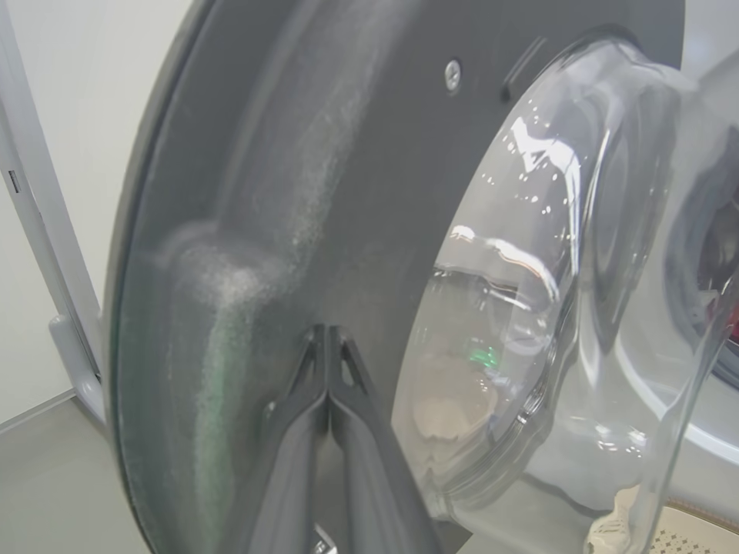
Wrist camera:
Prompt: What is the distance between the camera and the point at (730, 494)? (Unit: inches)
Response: The depth is 17.5 in.

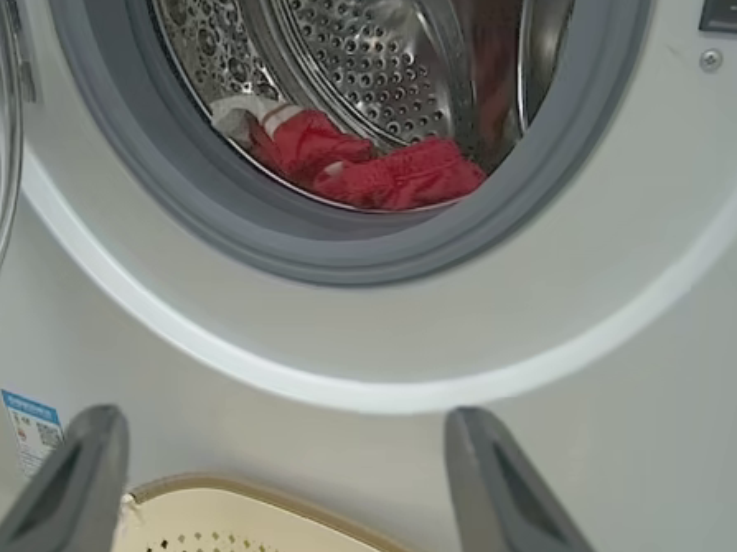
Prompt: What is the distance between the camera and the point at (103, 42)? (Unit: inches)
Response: The depth is 18.2 in.

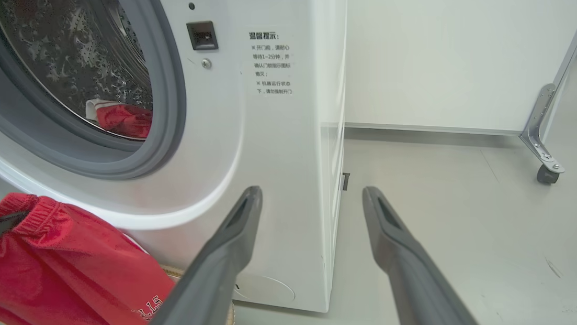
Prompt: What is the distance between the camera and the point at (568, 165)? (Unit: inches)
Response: The depth is 27.2 in.

